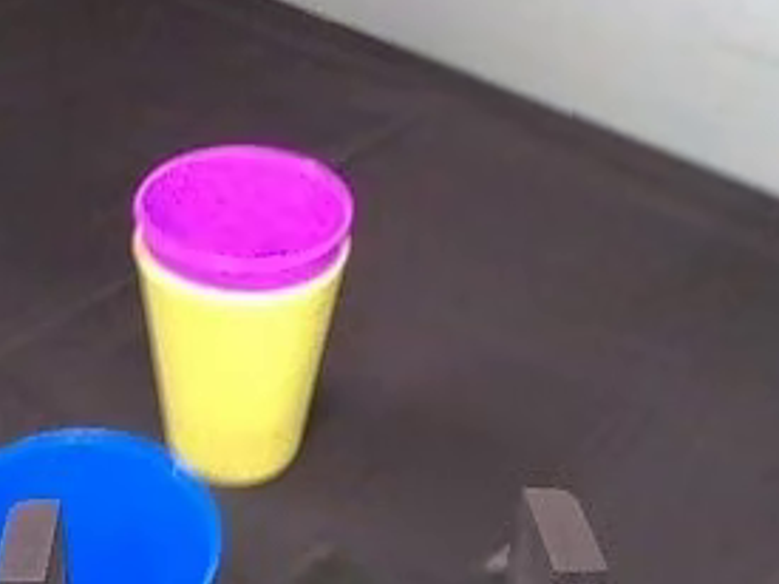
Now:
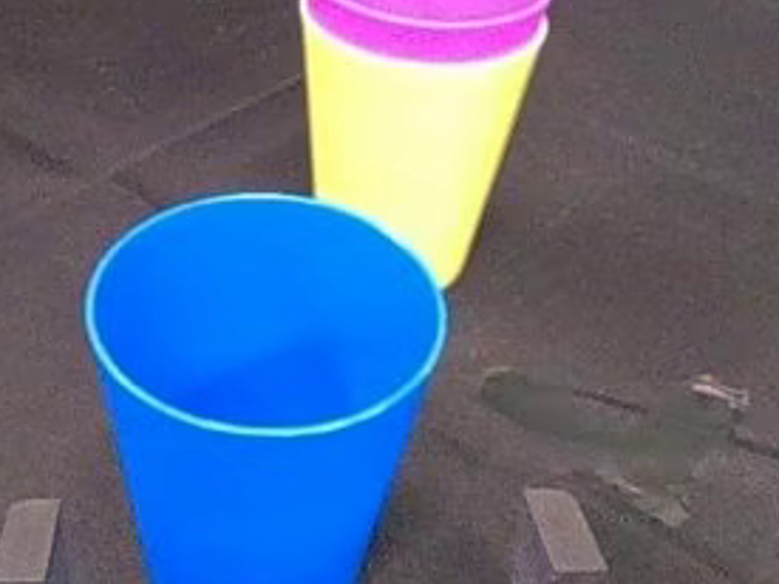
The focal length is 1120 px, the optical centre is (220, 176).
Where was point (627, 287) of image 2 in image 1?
[441, 466]
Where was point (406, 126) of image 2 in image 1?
[225, 346]
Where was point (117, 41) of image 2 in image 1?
[0, 228]
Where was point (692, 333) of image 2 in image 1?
[494, 509]
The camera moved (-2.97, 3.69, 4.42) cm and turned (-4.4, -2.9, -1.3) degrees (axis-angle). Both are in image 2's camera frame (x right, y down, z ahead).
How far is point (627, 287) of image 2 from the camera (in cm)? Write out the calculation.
Match in image 1: (441, 466)
Lens distortion: small
Without the rotation = (441, 466) rotated by (4.4, 2.9, 1.3) degrees = (491, 384)
Shift in x = 491 - 627 = -136 px
Pixels from centre = 491 - 220 = 271 px
Depth = (focal length * move right - pixels from centre * move ahead) / shift = (1120 * (-2.97) - 271 * 4.42) / (-136) = (-3326.4 - 1197.82) / (-136) = -4524.22 / (-136) = 33.3 cm
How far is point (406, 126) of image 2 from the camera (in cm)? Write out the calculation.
Match in image 1: (225, 346)
Lens distortion: small
Without the rotation = (225, 346) rotated by (4.4, 2.9, 1.3) degrees = (279, 260)
Shift in y = 260 - 126 = 134 px
Pixels from centre = 260 - 176 = 84 px
Depth = (focal length * move down - pixels from centre * move ahead) / shift = (1120 * 3.69 - 84 * 4.42) / 134 = (4132.8 - 371.28) / 134 = 3761.52 / 134 = 28.1 cm
